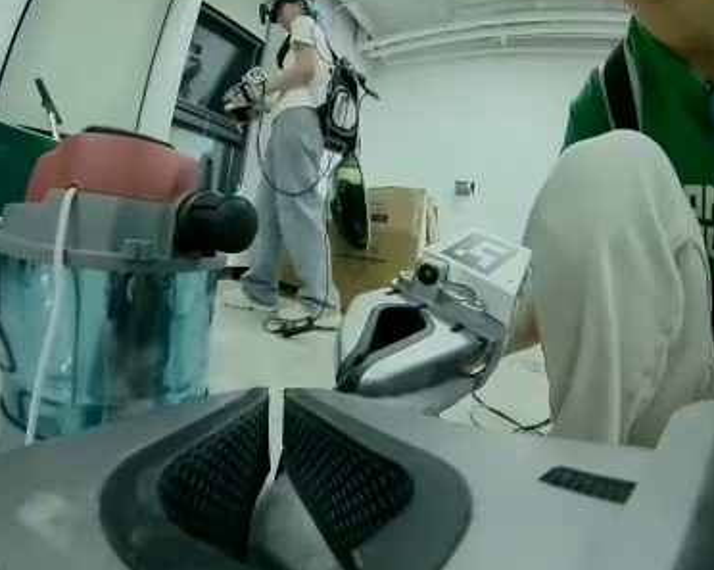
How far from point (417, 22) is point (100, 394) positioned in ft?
12.048

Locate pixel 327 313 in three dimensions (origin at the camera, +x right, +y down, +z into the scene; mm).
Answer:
(-137, 138, 1381)

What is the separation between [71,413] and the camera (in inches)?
7.55

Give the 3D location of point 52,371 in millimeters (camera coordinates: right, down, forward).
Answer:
(-278, 96, 178)

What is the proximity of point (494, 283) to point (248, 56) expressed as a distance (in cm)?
250.8

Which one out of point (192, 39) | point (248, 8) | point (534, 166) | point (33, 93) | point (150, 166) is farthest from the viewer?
point (534, 166)

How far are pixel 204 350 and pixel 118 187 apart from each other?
8.82 inches

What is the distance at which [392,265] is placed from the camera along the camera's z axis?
4.561 ft

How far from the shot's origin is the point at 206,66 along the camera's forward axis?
148.0 centimetres

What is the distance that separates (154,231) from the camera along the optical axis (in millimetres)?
225

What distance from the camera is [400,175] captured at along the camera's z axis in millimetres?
2910

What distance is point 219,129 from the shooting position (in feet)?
5.649

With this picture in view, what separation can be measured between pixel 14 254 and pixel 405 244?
133.4 cm

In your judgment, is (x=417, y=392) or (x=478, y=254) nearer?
(x=417, y=392)

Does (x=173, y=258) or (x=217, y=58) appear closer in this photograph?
(x=173, y=258)

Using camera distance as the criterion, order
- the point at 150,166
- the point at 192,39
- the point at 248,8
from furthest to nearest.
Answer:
the point at 248,8 → the point at 192,39 → the point at 150,166

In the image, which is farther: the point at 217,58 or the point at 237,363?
the point at 217,58

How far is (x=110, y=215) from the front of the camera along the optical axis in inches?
7.54

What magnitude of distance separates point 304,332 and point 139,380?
0.911 metres

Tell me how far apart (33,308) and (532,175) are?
3116 mm

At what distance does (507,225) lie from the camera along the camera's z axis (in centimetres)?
256.5

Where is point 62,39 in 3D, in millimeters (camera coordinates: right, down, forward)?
(-1360, -1210, 631)

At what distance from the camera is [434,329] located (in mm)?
216
